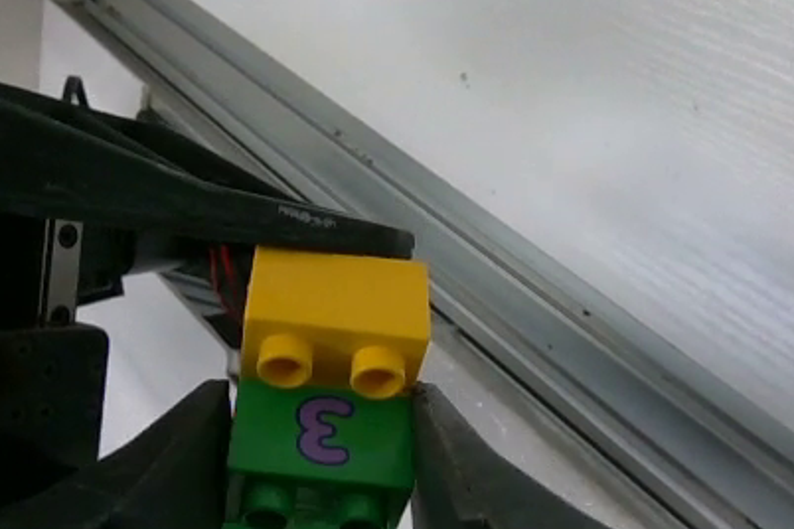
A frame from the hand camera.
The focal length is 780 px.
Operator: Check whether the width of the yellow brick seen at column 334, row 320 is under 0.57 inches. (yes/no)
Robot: no
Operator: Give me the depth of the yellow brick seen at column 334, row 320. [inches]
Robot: 5.1 inches.
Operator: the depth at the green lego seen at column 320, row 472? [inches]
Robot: 5.0 inches or so.
